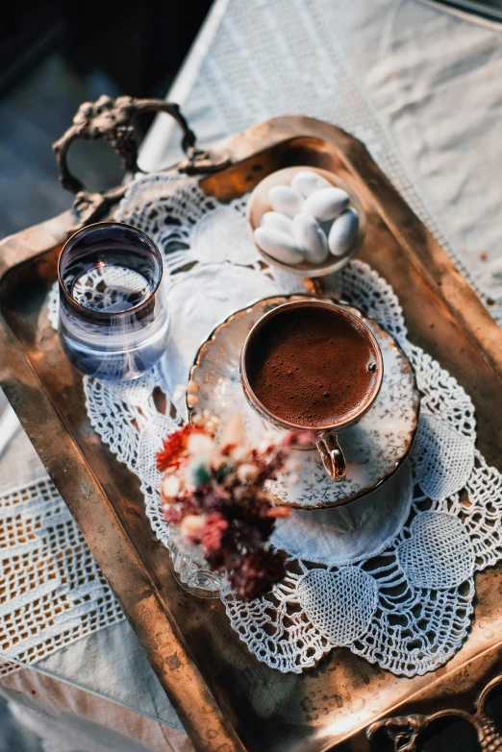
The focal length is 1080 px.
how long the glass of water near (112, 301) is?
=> approx. 78mm
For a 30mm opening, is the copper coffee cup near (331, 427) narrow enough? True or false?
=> false
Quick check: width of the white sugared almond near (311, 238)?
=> approx. 15mm
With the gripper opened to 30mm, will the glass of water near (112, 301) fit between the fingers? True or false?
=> false
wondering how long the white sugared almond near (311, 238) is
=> approx. 28mm
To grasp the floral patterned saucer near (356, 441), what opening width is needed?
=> approx. 113mm
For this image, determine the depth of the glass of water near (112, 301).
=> approx. 537mm
